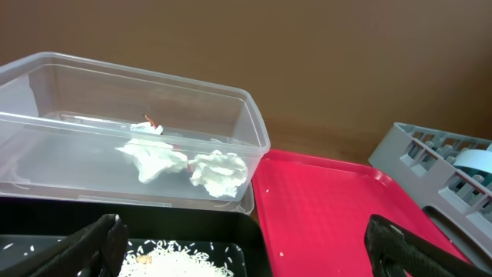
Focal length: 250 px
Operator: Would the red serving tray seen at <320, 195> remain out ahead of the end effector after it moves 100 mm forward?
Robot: yes
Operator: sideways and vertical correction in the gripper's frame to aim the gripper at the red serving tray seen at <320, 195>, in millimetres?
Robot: right 120 mm, down 187 mm
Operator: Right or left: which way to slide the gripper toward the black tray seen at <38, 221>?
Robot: left
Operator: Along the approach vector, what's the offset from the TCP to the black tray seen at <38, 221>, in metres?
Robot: approximately 0.102 m
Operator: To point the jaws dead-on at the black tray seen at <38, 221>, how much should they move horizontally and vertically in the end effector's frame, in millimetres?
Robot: left 194 mm, down 99 mm
